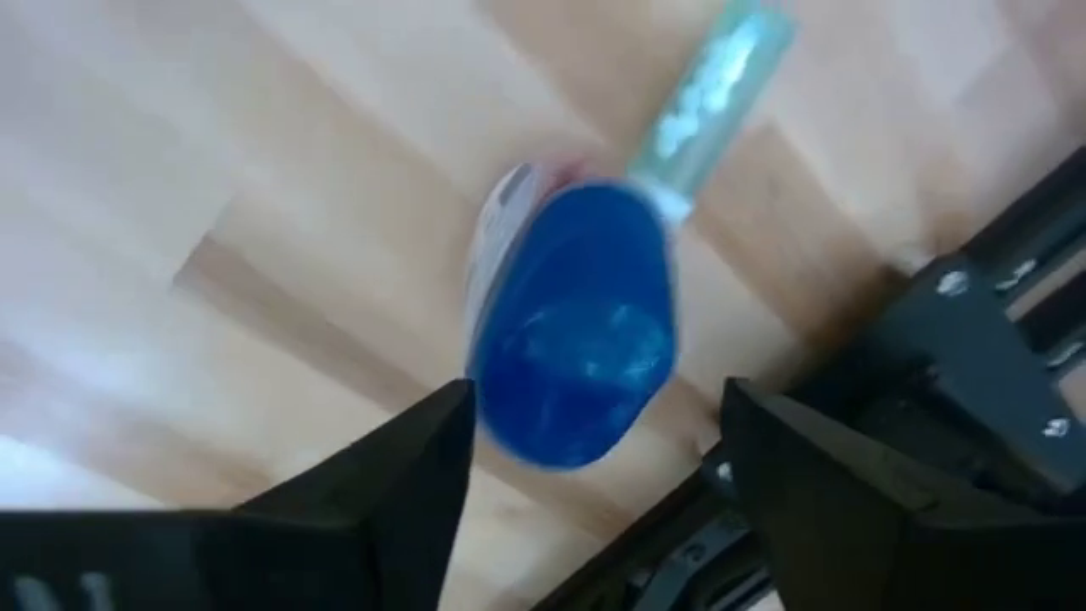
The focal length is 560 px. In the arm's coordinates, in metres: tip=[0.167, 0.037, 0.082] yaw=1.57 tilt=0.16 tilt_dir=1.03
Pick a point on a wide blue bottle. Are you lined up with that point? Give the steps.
Wide blue bottle: at (574, 323)
Where the gripper would land: (598, 384)
Gap right in the image ≈ -0.005 m
Gap up in the image ≈ 0.013 m
Image right, in the arm's axes = (cos(yaw), sin(yaw)) = (cos(1.57), sin(1.57)) = (0.001, 1.000)
Image up, in the arm's axes = (-sin(yaw), cos(yaw)) = (-1.000, 0.001)
Move = gap right * image right + gap up * image up = -0.005 * (0.001, 1.000) + 0.013 * (-1.000, 0.001) = (-0.013, -0.005) m
New position = tip + move = (0.167, 0.037) + (-0.013, -0.005) = (0.154, 0.032) m
Length of the move = sqrt((-0.013)^2 + (-0.005)^2) = 0.014 m
Lined up (within 0.02 m)? 0.014 < 0.02, so yes
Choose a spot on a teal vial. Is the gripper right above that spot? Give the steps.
Teal vial: at (713, 94)
Where the gripper would land: (598, 384)
Gap right in the image ≈ 0.053 m
Gap up in the image ≈ 0.049 m
Image right, in the arm's axes = (cos(yaw), sin(yaw)) = (cos(1.57), sin(1.57)) = (0.001, 1.000)
Image up, in the arm's axes = (-sin(yaw), cos(yaw)) = (-1.000, 0.001)
Move = gap right * image right + gap up * image up = 0.053 * (0.001, 1.000) + 0.049 * (-1.000, 0.001) = (-0.049, 0.053) m
New position = tip + move = (0.167, 0.037) + (-0.049, 0.053) = (0.118, 0.090) m
Length of the move = sqrt((-0.049)^2 + 0.053^2) = 0.072 m
Lined up (within 0.02 m)? 0.072 >= 0.02, so no
